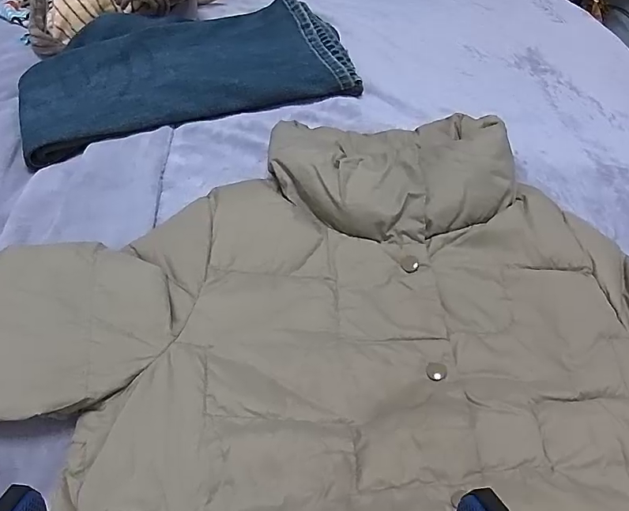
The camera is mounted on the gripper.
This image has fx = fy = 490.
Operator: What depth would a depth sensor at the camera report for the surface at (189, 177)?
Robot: 19.5 inches
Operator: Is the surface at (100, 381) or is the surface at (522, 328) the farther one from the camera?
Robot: The surface at (522, 328)
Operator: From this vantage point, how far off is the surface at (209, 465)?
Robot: 11.3 inches
